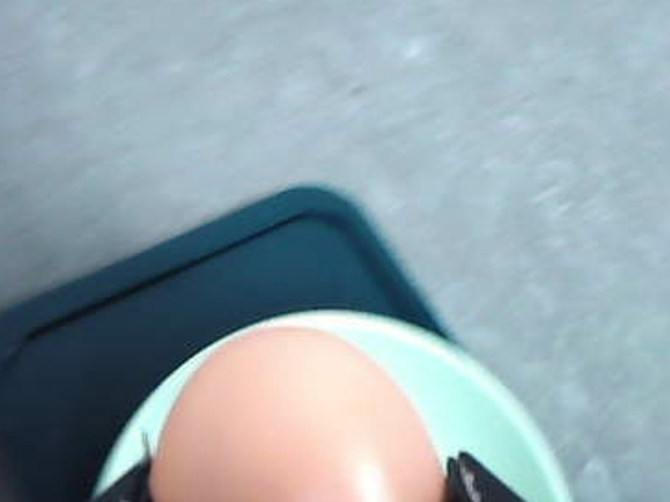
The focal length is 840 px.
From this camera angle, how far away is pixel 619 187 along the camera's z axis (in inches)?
15.80

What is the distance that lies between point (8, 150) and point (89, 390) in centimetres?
11.3

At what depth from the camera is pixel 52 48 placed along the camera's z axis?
1.229 feet

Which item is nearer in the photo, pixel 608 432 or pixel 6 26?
pixel 608 432

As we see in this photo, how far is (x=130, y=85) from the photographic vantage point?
14.70 inches

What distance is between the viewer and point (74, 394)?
294 millimetres

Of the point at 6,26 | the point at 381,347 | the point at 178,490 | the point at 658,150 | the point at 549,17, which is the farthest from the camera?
the point at 549,17

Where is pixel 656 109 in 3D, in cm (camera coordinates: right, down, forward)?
(16.2, -7.1, 43.2)

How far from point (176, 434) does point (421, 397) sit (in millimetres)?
176

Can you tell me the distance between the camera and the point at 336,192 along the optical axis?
35.5cm

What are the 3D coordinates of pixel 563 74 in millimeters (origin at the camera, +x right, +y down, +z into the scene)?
(115, -89, 431)

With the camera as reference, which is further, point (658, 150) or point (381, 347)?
point (658, 150)

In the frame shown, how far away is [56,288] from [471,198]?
18.3cm

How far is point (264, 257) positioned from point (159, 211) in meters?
0.05

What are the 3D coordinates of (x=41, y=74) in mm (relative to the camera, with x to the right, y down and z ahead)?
(-128, -77, 367)

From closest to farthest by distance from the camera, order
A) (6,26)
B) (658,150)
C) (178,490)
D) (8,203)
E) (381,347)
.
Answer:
(178,490), (381,347), (8,203), (6,26), (658,150)

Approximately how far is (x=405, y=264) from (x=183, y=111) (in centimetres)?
11.9

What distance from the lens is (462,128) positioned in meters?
0.40

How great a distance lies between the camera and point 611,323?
0.36m

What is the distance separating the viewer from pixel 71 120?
35.8cm

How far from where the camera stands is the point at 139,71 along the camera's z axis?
0.38 m

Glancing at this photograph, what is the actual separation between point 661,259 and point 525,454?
0.16 meters
